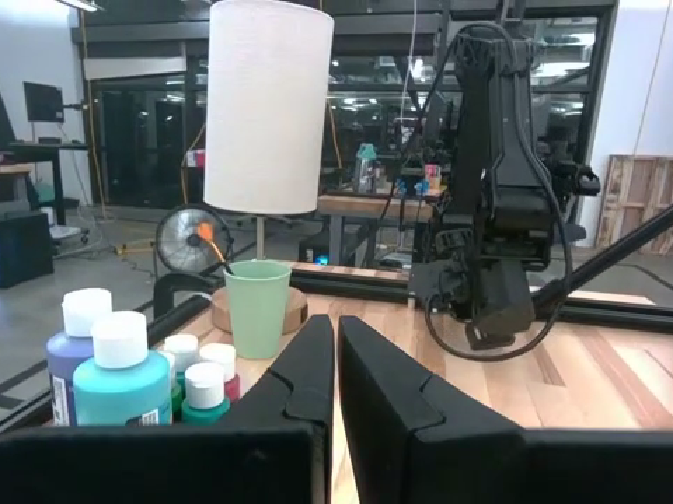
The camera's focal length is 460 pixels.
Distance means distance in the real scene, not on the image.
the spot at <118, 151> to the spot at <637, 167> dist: 195.5 inches.
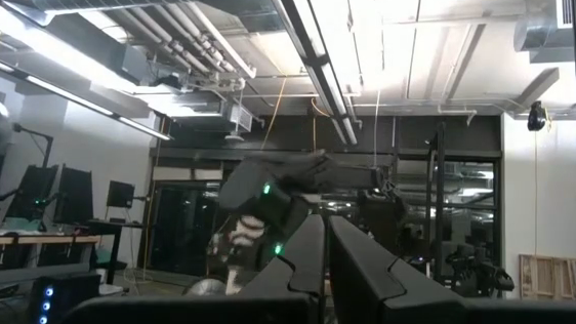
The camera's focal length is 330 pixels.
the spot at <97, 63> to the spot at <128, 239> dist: 100.3 inches.
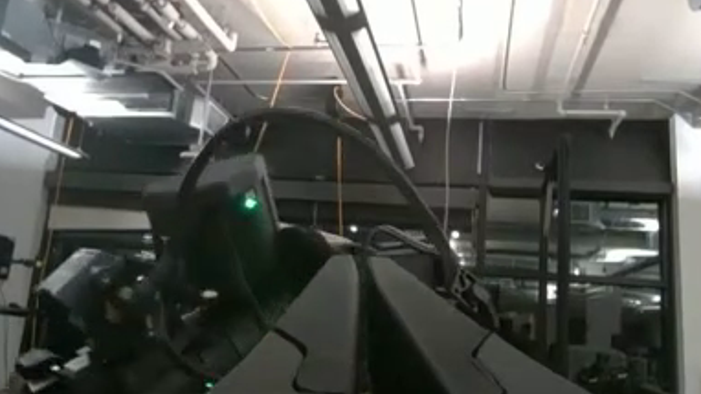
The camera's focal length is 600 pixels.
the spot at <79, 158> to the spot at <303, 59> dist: 88.9 inches.
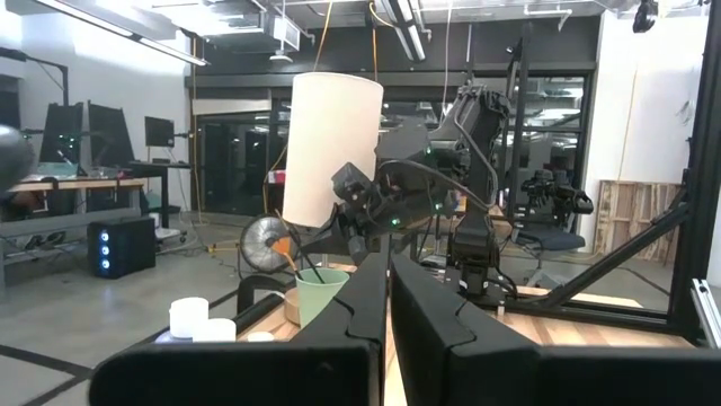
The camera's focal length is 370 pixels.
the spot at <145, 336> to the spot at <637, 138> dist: 183.1 inches.
